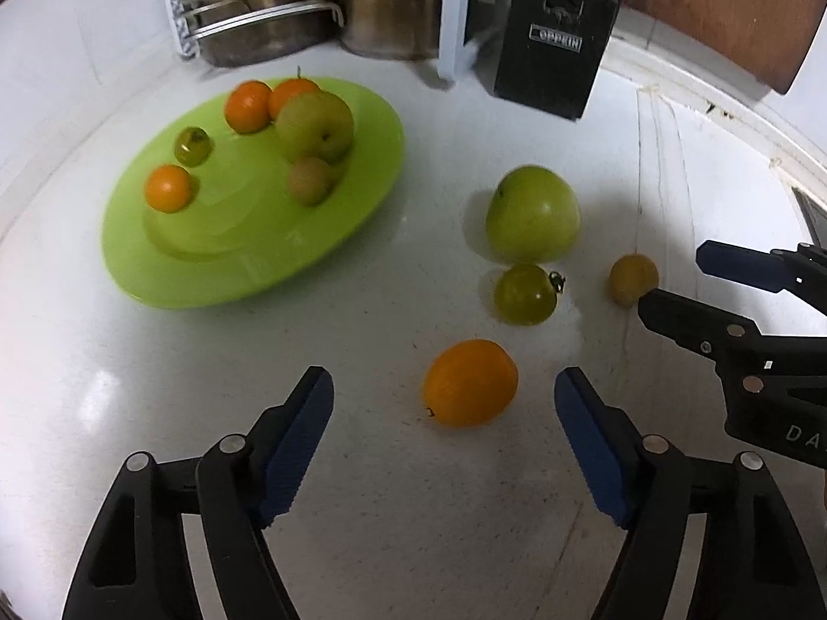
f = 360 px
Operator: If a scanner read this picture from top to bottom, which of the fruit at (470,383) or the round orange at (246,106) would get scanned last?
Robot: The fruit.
Operator: In a swap of the round orange at (246,106) and the fruit at (470,383), is the fruit at (470,383)'s trip across the image toward the left or right?
Robot: Left.
Operator: To pan the camera from the fruit at (470,383) toward the round orange at (246,106), which way should it turn, right or left?
Robot: Left.
